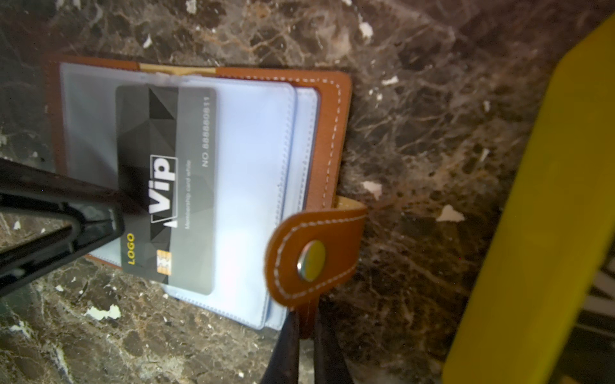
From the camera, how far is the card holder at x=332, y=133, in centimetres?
7.9 centimetres or so.
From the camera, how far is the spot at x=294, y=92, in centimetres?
7.8 centimetres or so.
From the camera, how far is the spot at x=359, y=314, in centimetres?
9.2 centimetres or so.
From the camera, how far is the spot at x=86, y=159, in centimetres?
11.0 centimetres or so.
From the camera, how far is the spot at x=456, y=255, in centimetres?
7.9 centimetres or so.
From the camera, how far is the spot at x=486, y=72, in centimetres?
7.1 centimetres or so.
